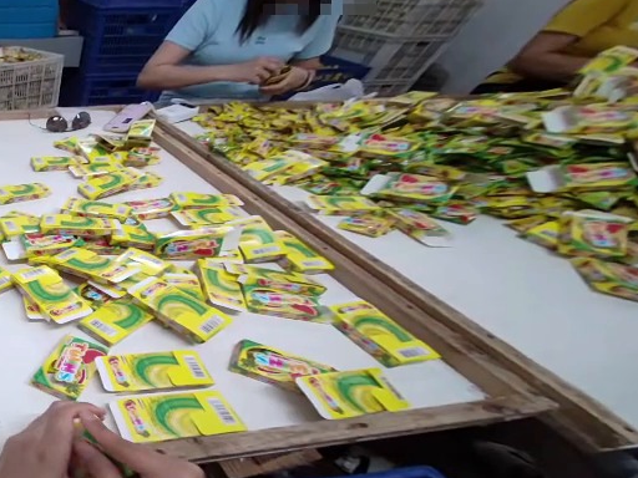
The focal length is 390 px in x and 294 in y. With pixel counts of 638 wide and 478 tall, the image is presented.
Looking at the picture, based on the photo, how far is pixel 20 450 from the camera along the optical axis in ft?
0.756

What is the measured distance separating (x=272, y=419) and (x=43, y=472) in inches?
10.47

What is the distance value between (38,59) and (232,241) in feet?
6.285

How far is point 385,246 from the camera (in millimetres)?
1145

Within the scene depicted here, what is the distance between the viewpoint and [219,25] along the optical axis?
1293 mm

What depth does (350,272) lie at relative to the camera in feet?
2.573

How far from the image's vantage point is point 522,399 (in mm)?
649

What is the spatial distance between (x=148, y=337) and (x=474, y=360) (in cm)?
37.3

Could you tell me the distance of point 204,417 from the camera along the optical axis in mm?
410

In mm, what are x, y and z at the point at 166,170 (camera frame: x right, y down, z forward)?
(-250, -219, 947)

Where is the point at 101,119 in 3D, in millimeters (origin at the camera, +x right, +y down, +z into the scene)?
(-464, -466, 1100)

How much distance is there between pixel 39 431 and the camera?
241 mm

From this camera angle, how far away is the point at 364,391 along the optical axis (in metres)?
0.534

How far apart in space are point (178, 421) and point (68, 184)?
24.26 inches

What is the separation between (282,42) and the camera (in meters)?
1.417

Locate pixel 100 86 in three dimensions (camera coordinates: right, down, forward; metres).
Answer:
(-1.002, -1.244, 2.369)
